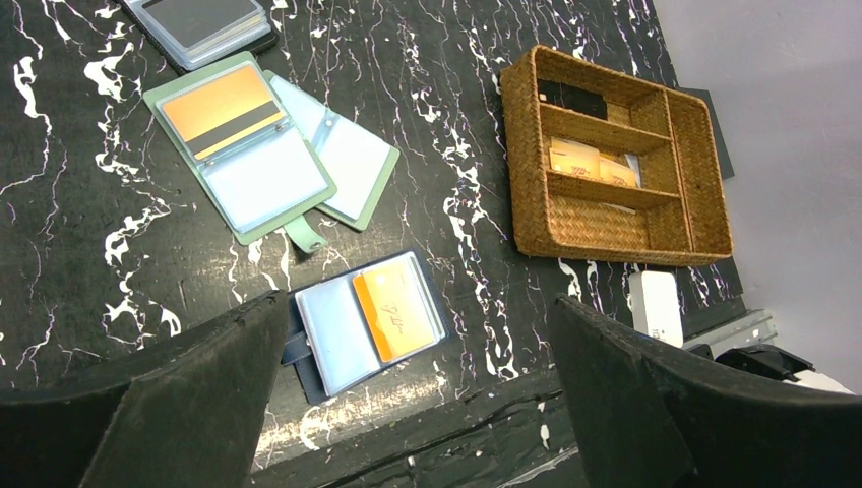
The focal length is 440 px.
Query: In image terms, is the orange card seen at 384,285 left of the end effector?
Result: Yep.
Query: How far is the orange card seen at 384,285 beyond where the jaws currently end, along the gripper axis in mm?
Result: About 164 mm.
